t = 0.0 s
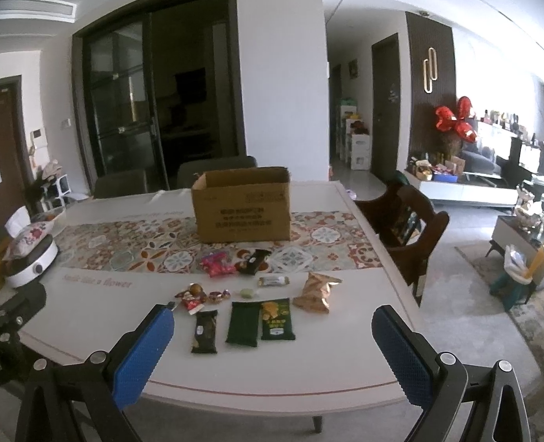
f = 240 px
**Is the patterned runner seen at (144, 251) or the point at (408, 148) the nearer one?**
Closer: the patterned runner seen at (144, 251)

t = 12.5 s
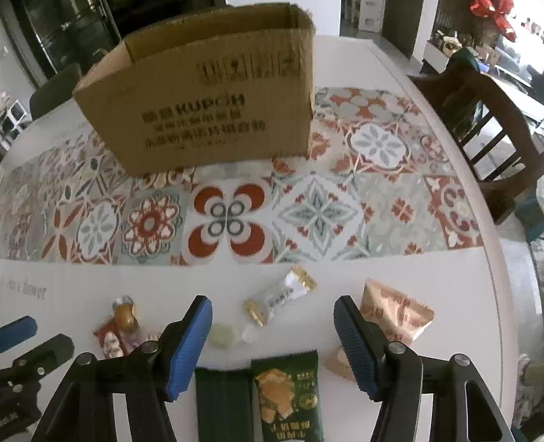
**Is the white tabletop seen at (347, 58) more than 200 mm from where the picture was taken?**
Yes.

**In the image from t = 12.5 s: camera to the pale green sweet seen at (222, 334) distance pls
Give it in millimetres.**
181 mm from the camera.

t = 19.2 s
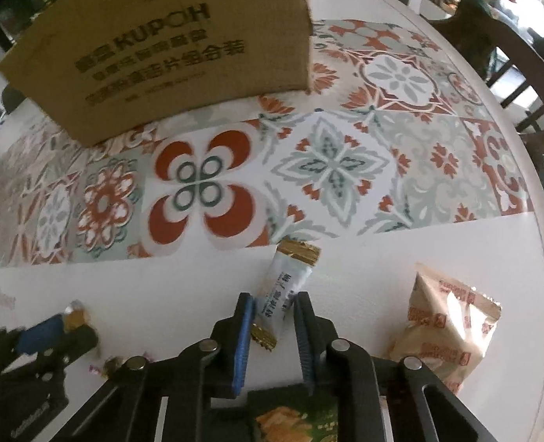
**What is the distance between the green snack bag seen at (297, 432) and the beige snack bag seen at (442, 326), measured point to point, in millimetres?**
It comes to 89 mm.

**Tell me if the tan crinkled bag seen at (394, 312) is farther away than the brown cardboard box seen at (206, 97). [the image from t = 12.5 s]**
No.

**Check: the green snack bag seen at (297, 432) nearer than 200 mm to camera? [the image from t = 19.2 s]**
Yes.

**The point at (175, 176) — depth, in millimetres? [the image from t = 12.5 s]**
It's 271 mm away.

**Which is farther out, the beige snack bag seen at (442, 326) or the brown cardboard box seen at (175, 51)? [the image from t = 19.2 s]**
My answer is the brown cardboard box.

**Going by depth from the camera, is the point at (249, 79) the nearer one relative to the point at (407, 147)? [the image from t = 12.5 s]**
Yes.

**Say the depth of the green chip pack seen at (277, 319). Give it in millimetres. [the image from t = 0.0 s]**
Estimated at 362 mm.

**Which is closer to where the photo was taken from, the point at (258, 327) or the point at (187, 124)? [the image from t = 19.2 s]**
The point at (258, 327) is nearer the lens.

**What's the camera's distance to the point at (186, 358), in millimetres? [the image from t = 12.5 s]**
Estimated at 78 mm.

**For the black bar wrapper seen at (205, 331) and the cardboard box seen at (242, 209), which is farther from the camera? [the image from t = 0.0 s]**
The cardboard box.

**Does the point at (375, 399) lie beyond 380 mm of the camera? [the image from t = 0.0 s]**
No.

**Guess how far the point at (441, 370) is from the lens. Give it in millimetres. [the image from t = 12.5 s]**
The camera is 57 mm from the point at (441, 370).

